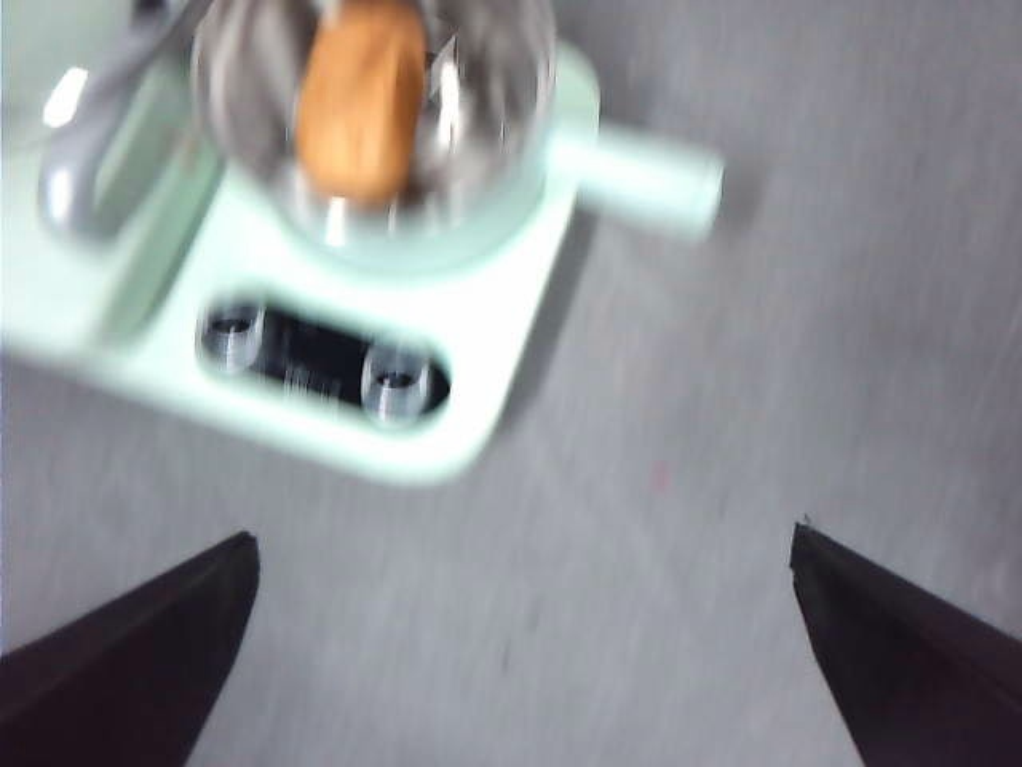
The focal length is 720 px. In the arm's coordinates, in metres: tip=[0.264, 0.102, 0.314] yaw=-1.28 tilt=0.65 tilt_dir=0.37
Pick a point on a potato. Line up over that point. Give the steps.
Potato: pixel (360, 99)
Spot straight below the gripper: (552, 578)
Offset right in the picture ≈ -0.080 m
Offset up in the picture ≈ 0.194 m
Picture right, in the arm's axes = (cos(yaw), sin(yaw)) = (cos(-1.28), sin(-1.28)) = (0.287, -0.958)
Picture up, in the arm's axes = (-sin(yaw), cos(yaw)) = (0.958, 0.287)
Move = offset right × picture right + offset up × picture up = -0.080 × (0.287, -0.958) + 0.194 × (0.958, 0.287) = (0.163, 0.132) m
Goal = tip + move = (0.264, 0.102) + (0.163, 0.132) = (0.427, 0.234) m
Distance to move = √(0.163² + 0.132²) = 0.210 m
Lined up to begin with (within 0.02 m)? 0.210 ≥ 0.02, so no
